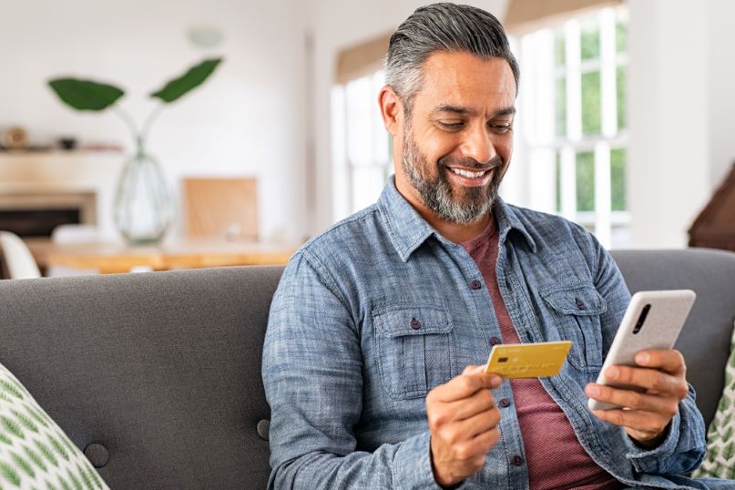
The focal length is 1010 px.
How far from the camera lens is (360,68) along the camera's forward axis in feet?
27.8

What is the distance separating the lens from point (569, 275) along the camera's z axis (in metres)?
1.65

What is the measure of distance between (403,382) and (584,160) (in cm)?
505

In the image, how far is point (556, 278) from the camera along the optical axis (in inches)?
64.6

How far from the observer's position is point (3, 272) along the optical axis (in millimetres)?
6056

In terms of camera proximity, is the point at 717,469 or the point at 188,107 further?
the point at 188,107

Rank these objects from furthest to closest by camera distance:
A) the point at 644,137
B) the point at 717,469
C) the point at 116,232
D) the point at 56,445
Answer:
the point at 116,232 > the point at 644,137 > the point at 717,469 > the point at 56,445

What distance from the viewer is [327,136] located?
30.8 ft

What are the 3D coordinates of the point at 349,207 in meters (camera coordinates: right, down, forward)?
(-0.17, -0.35, 9.31)

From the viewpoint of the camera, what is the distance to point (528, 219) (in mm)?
1734

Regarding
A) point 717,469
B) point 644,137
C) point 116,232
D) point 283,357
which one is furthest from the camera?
point 116,232

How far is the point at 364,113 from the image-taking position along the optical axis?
901 cm

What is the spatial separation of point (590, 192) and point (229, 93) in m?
4.47

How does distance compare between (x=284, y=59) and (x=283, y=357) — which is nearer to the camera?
(x=283, y=357)

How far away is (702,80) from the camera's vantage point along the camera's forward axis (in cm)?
491

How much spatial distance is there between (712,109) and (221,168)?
5.66 metres

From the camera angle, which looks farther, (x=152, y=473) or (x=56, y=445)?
(x=152, y=473)

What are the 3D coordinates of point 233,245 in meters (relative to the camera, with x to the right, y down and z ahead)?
(-0.62, 0.00, 4.66)

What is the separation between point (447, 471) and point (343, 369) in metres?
0.25

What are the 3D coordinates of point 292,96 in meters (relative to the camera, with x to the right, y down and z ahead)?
(-0.73, -1.46, 9.98)

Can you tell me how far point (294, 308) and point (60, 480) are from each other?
1.46 ft

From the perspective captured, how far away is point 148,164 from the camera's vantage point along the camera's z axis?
4.66 meters

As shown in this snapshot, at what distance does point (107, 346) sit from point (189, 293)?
0.55ft
